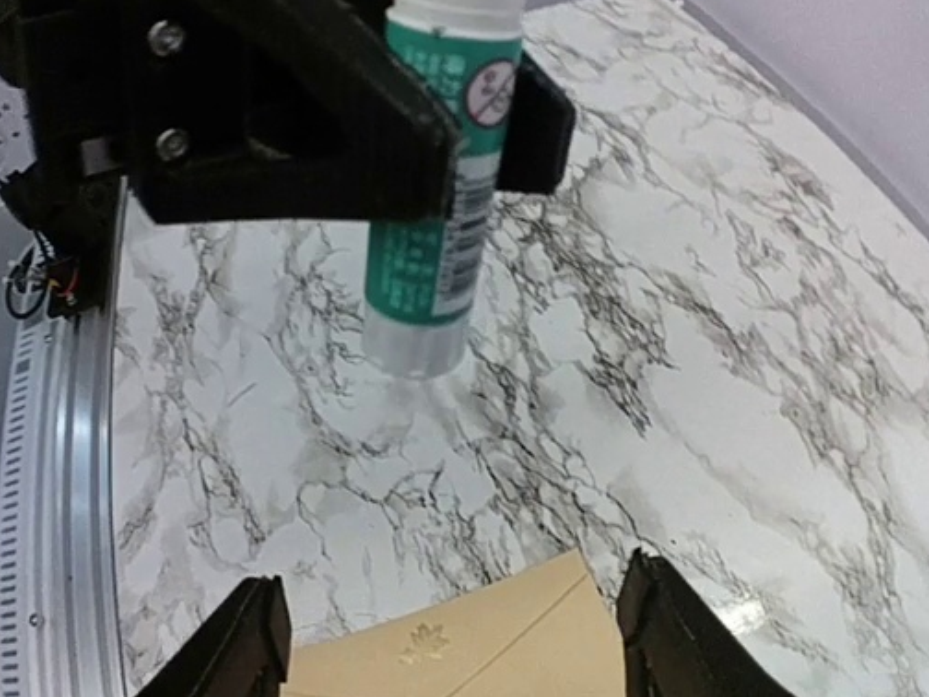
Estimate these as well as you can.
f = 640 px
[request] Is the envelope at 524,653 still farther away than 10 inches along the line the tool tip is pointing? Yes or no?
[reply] no
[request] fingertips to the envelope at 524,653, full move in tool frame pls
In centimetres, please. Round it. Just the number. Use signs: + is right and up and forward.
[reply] (5, -24, 14)
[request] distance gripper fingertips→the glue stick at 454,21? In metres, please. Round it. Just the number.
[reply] 0.09
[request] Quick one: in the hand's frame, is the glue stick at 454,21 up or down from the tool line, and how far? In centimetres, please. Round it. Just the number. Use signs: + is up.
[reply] 8
